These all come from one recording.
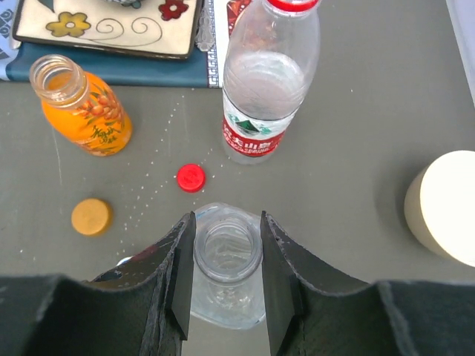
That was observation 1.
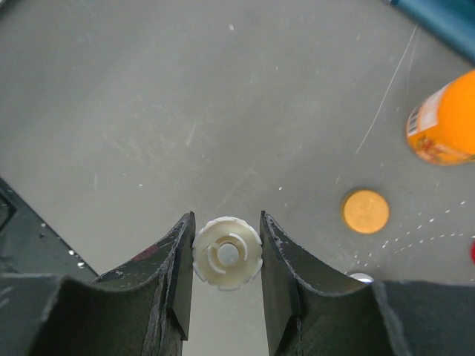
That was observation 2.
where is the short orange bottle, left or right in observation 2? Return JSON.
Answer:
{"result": "right"}
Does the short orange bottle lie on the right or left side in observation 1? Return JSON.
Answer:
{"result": "left"}
